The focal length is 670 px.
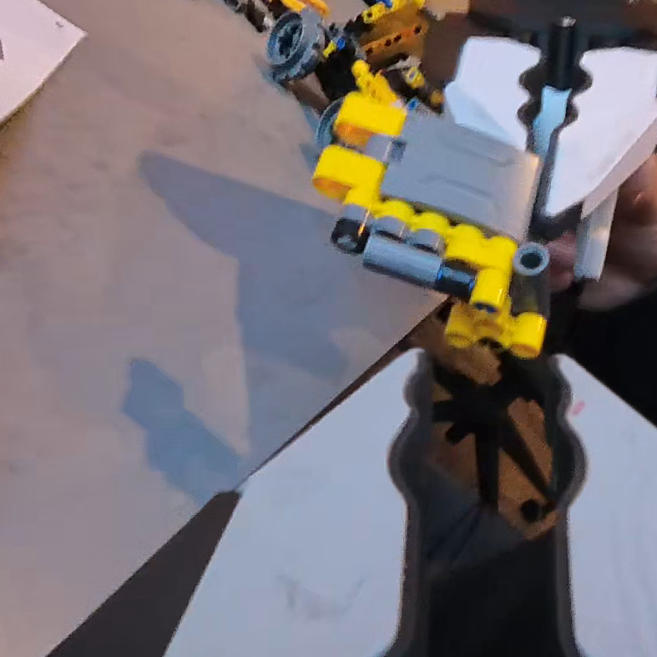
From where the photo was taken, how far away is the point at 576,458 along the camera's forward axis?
0.09 meters

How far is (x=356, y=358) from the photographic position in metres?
0.25

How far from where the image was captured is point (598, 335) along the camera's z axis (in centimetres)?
33.9

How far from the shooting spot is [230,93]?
0.35 metres

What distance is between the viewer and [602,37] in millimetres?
224

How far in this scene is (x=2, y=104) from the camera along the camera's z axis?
8.69 inches

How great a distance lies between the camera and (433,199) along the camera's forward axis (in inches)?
5.95

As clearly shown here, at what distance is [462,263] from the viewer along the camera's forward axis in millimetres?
148

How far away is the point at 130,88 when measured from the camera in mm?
289
